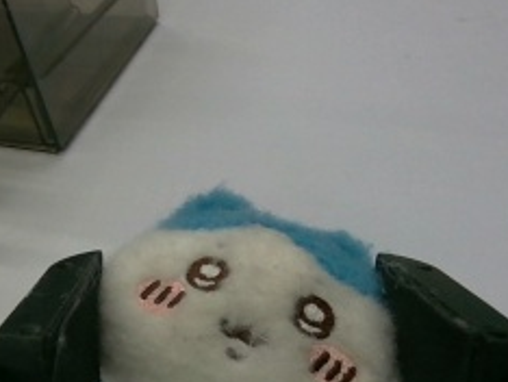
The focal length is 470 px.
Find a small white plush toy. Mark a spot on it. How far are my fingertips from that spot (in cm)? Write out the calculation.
Where the fingertips would meet: pixel (234, 283), depth ≈ 11.2 cm
Small white plush toy: pixel (248, 346), depth ≈ 7.4 cm
Ahead = object depth - fingertip depth = 7.4 - 11.2 = -3.8 cm
Right of the fingertips ≈ -0.1 cm
Down from the fingertips ≈ 0.8 cm
Distance = √(ahead² + right² + down²) = √((-3.8)² + (-0.1)² + 0.8²) = 3.9 cm
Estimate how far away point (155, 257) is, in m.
0.08
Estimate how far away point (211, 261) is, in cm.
8.0
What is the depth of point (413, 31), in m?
0.26
